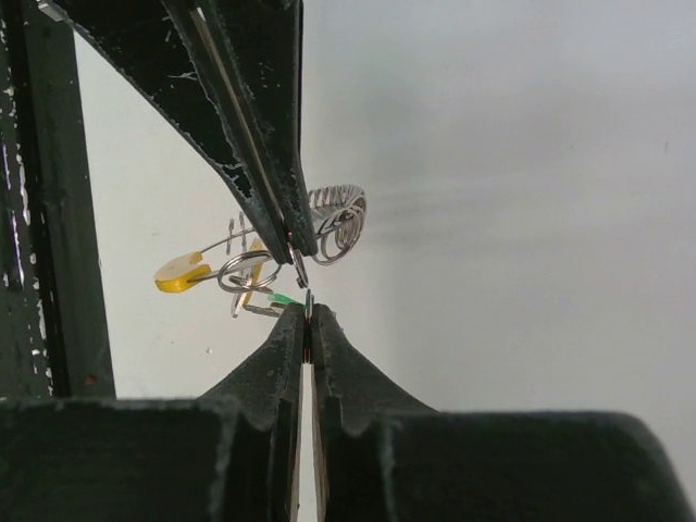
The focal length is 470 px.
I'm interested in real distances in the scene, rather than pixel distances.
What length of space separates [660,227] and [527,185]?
16.2cm

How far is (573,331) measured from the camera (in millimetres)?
459

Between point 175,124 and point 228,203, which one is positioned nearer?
point 175,124

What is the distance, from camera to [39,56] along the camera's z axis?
0.302 metres

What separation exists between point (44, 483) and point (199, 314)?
32.9cm

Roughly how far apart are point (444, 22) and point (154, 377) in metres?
0.366

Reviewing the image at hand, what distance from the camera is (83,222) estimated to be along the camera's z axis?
0.317 meters

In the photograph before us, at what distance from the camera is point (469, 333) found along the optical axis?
1.385 feet

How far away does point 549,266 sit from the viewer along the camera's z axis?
0.445 m

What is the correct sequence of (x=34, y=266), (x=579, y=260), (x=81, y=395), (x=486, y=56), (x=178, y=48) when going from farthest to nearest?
(x=579, y=260) → (x=486, y=56) → (x=81, y=395) → (x=34, y=266) → (x=178, y=48)

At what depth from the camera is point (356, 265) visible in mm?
383

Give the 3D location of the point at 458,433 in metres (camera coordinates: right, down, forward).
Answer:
(0.008, 0.012, 0.033)

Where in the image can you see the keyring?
[338,223]

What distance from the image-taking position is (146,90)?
9.3 centimetres

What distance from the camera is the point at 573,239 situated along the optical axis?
1.484 ft

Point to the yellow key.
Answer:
(177, 274)

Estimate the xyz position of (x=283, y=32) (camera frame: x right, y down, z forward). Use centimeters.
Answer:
(-1.3, -4.6, 9.2)

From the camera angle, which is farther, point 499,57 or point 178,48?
point 499,57

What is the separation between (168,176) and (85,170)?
57mm

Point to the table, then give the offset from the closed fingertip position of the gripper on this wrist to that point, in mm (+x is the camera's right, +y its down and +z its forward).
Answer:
(522, 163), offset (168, -104, 279)

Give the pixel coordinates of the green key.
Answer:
(282,297)
